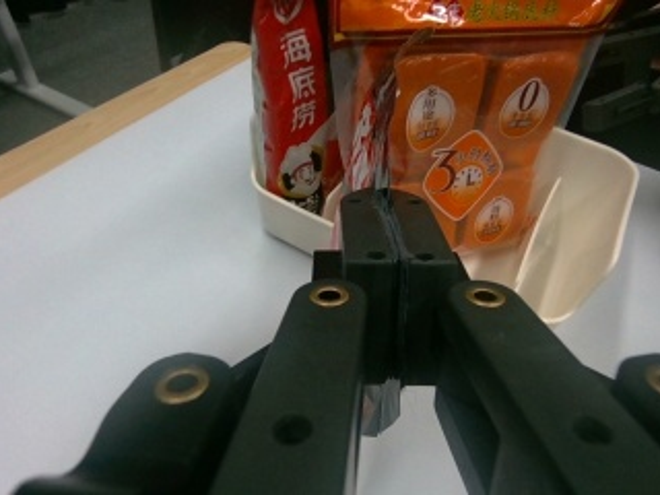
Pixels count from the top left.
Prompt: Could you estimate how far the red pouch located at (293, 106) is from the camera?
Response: 10.4 inches

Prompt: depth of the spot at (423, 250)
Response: 3.6 inches

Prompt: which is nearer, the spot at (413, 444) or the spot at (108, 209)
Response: the spot at (413, 444)

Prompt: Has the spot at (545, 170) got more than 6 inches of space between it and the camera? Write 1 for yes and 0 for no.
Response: 1

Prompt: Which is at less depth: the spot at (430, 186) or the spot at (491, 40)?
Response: the spot at (491, 40)

